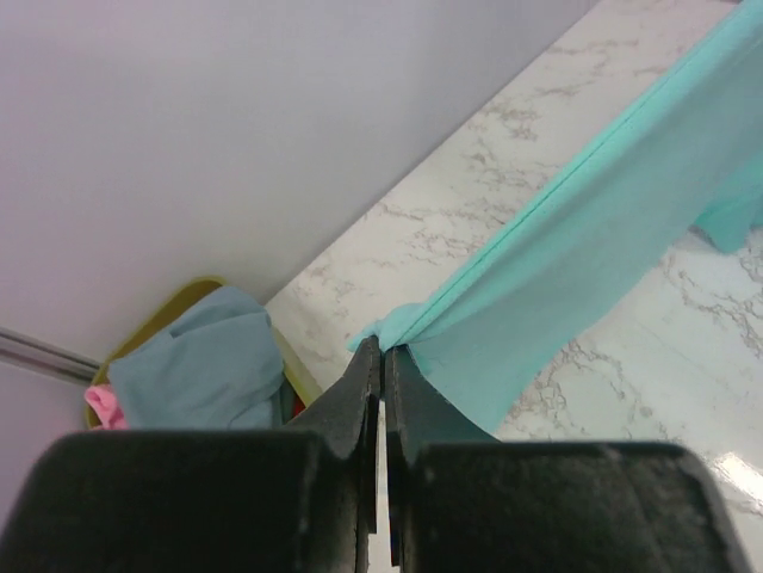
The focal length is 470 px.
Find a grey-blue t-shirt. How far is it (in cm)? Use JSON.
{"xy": [197, 370], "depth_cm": 51.6}
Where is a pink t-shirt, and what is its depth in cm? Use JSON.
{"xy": [105, 406], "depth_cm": 63.2}
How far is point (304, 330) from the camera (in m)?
0.78
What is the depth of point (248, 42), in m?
0.57
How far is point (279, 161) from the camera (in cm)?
68.7
